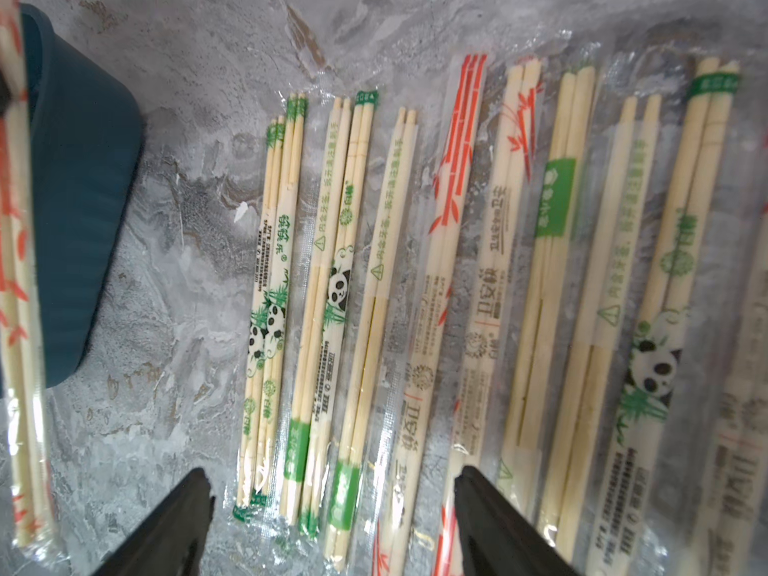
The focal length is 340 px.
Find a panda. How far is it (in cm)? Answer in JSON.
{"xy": [653, 364], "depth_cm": 10.9}
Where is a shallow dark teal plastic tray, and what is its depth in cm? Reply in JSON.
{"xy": [86, 119], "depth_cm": 20.6}
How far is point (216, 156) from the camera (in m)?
0.21
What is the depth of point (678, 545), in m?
0.10
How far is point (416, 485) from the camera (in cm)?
14.2
